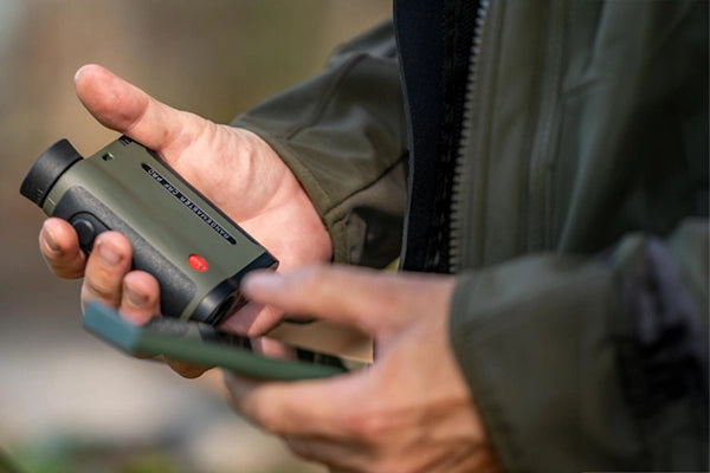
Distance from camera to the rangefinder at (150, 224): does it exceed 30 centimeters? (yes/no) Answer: Yes.
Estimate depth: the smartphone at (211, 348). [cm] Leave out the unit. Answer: 49.5
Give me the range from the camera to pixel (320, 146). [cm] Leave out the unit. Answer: 69.7
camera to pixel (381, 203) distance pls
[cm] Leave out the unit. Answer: 70.3
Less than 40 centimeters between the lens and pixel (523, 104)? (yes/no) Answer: No.
